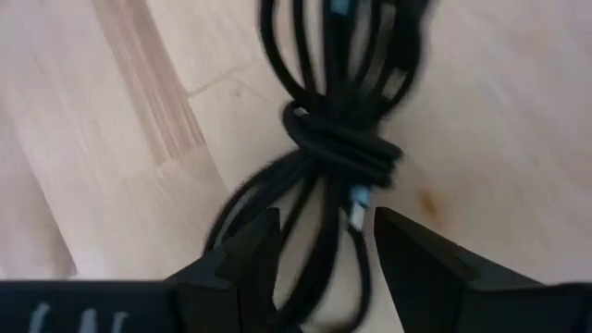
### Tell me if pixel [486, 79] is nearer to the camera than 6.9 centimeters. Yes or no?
No

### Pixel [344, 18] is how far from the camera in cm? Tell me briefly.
That's 9.7 centimeters.

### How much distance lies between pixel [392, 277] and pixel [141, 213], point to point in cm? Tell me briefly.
They're about 10.6 centimeters apart.

